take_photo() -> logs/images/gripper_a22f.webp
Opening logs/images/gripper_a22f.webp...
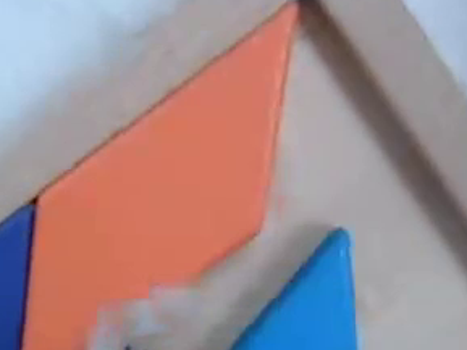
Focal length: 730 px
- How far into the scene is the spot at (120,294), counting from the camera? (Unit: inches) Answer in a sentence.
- The z-distance from the camera to the spot at (120,294) is 4.3 inches.
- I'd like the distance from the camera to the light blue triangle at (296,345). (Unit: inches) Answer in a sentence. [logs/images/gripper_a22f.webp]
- The camera sees the light blue triangle at (296,345) at a depth of 4.6 inches.
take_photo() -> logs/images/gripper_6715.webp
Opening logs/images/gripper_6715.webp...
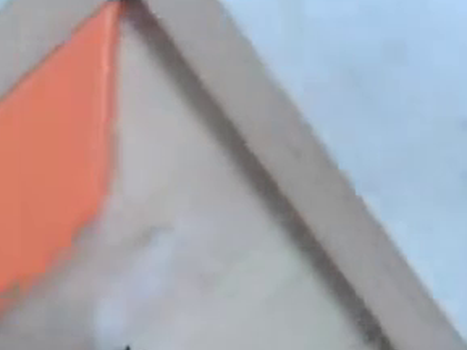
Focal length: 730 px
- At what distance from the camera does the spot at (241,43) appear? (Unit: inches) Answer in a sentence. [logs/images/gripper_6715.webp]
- The spot at (241,43) appears at a camera distance of 4.5 inches.
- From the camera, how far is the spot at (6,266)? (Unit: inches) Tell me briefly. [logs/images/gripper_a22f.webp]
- The depth of the spot at (6,266) is 4.2 inches.
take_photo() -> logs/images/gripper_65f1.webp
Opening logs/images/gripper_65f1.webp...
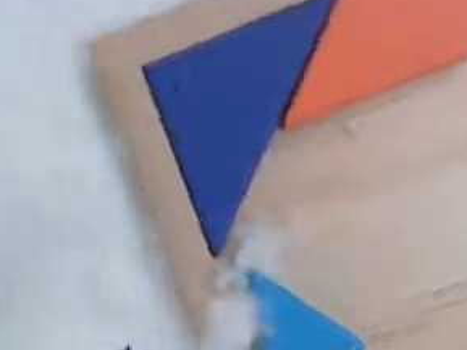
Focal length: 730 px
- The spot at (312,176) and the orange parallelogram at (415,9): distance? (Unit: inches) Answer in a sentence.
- The estimated distance from the orange parallelogram at (415,9) to the spot at (312,176) is 1.6 inches.
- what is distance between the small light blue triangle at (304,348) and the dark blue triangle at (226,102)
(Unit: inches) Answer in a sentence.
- The estimated distance from the dark blue triangle at (226,102) to the small light blue triangle at (304,348) is 2.4 inches.
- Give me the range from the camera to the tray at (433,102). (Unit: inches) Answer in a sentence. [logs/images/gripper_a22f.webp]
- The range from the camera to the tray at (433,102) is 4.4 inches.
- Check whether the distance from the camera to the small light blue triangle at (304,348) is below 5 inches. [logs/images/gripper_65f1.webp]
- no
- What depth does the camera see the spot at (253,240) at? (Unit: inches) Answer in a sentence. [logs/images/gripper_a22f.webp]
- The image puts the spot at (253,240) at a depth of 4.5 inches.
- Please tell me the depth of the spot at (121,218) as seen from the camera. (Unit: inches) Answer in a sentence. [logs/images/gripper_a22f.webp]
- By my estimate, the spot at (121,218) is 4.3 inches from the camera.
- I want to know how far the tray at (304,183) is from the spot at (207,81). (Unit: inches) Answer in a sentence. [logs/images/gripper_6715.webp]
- Going straight from the tray at (304,183) to the spot at (207,81) covers 0.9 inches.
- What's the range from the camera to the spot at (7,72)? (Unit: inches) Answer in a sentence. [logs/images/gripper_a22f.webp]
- Seen from the camera, the spot at (7,72) lies at a depth of 4.3 inches.
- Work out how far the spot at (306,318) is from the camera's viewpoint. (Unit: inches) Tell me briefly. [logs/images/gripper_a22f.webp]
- The depth of the spot at (306,318) is 4.5 inches.
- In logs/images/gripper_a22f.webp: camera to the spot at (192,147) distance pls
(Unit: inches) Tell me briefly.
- The spot at (192,147) sits 4.3 inches from the camera.
